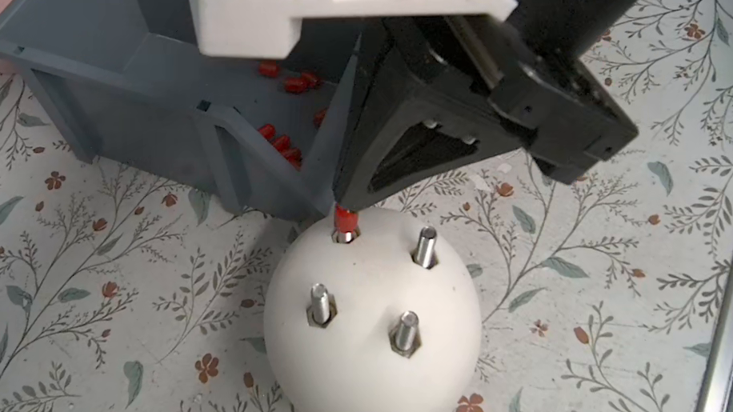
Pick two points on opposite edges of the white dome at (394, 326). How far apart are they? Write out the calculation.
Real size: about 11.0 cm
Opposite edges: (263, 324), (481, 328)
Size in pixels = sqrt((481 - 263)^2 + (328 - 324)^2) = 218 px
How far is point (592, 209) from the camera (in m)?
0.394
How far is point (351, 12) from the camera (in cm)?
14.3
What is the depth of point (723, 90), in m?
0.435
